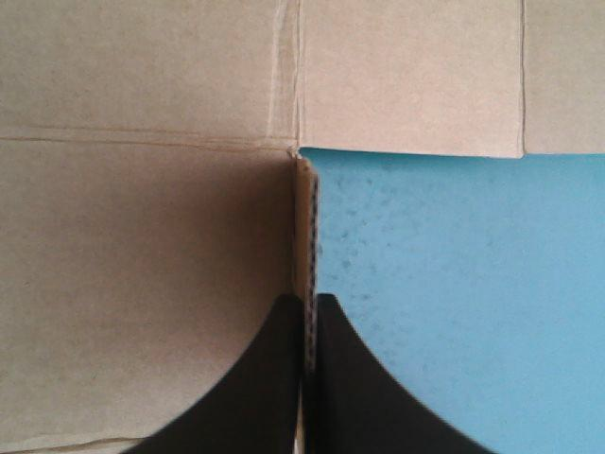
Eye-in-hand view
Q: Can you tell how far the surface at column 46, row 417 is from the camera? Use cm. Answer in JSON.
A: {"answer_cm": 17.1}
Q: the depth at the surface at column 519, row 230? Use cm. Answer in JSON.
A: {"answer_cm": 26.5}
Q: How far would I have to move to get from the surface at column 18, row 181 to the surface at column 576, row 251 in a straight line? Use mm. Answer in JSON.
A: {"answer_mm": 288}
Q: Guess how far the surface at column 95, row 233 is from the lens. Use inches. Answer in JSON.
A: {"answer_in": 6.8}
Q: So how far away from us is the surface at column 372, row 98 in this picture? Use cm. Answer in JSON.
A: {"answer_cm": 21.1}
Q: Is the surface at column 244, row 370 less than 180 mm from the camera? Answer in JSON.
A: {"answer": true}
